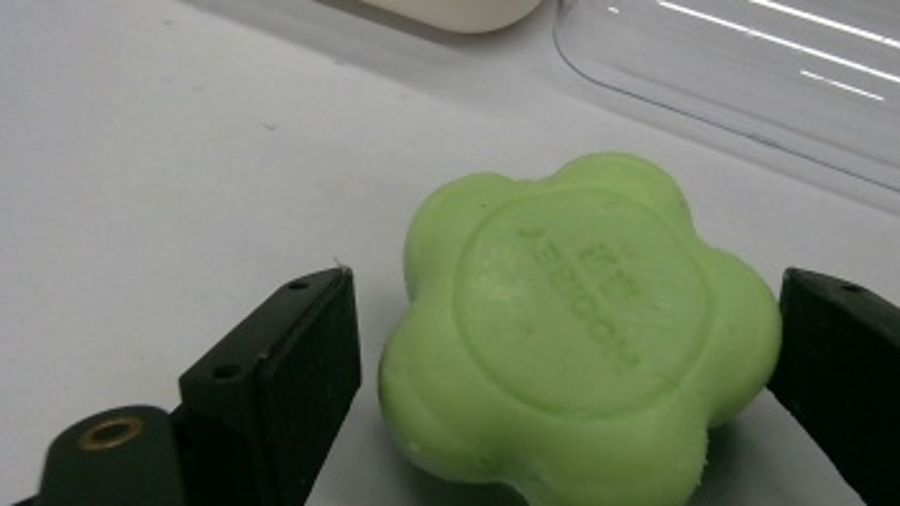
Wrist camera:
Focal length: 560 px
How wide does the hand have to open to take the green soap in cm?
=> 5.9
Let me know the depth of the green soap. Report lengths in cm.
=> 7.9
